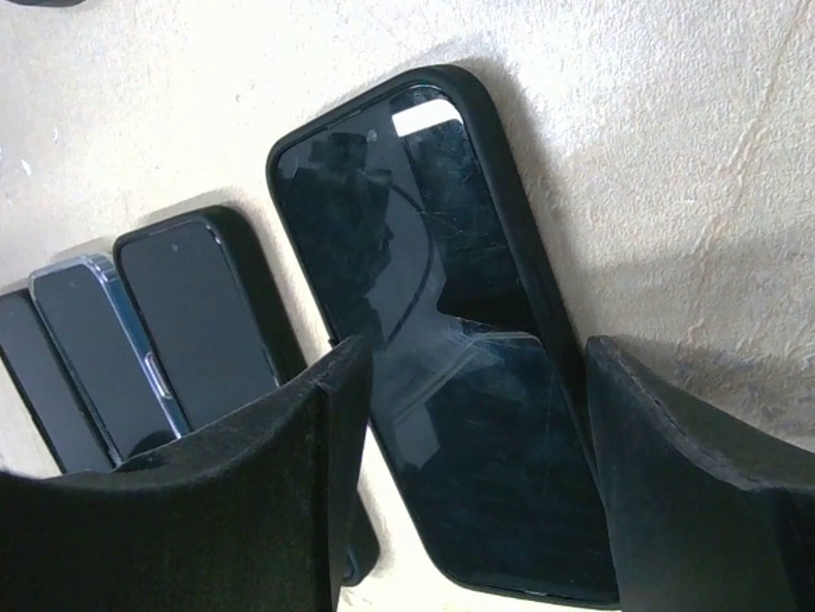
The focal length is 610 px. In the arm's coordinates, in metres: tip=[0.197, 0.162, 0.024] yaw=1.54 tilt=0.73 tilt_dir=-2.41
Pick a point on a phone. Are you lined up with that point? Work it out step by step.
Phone: at (394, 179)
Going straight down, the gripper lands at: (488, 341)
Offset right in the image ≈ -0.026 m
Offset up in the image ≈ 0.038 m
Image right, in the arm's axes = (cos(yaw), sin(yaw)) = (cos(1.54), sin(1.54)) = (0.031, 1.000)
Image up, in the arm's axes = (-sin(yaw), cos(yaw)) = (-1.000, 0.031)
Move = offset right × image right + offset up × image up = -0.026 × (0.031, 1.000) + 0.038 × (-1.000, 0.031) = (-0.039, -0.025) m
New position = tip + move = (0.197, 0.162) + (-0.039, -0.025) = (0.158, 0.137) m
Distance to move = √((-0.039)² + (-0.025)²) = 0.046 m
Lined up (within 0.02 m)? 0.046 ≥ 0.02, so no
